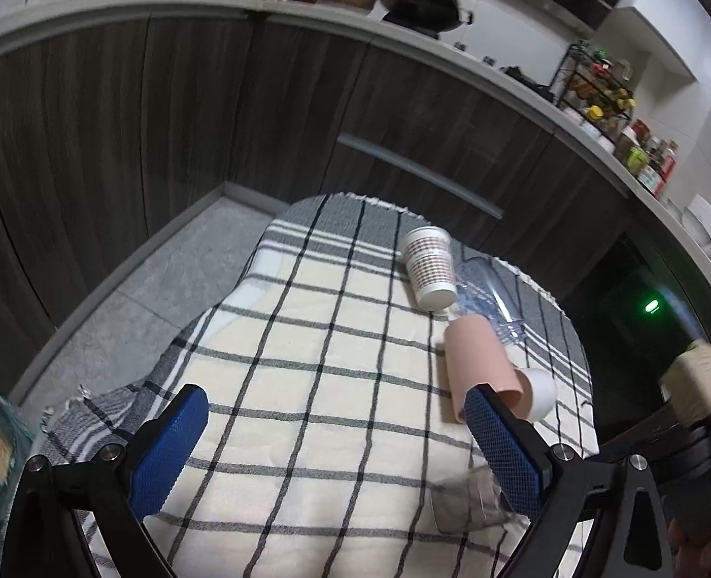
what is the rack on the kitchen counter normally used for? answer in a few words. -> holding bottles and condiments
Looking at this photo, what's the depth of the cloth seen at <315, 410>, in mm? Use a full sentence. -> The camera is separated from the cloth seen at <315, 410> by 262 mm.
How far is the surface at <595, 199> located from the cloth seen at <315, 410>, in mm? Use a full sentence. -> The distance of the surface at <595, 199> from the cloth seen at <315, 410> is about 1069 mm.
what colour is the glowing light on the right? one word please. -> green
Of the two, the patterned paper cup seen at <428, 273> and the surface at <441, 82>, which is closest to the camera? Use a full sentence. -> From the camera's viewpoint, the closer of the patterned paper cup seen at <428, 273> and the surface at <441, 82> is the patterned paper cup seen at <428, 273>.
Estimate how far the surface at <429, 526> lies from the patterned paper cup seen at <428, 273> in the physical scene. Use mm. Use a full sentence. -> The 3D distance between the patterned paper cup seen at <428, 273> and the surface at <429, 526> comes to 285 mm.
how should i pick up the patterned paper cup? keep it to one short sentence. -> grip it gently around the sides so it doesn't get crushed.
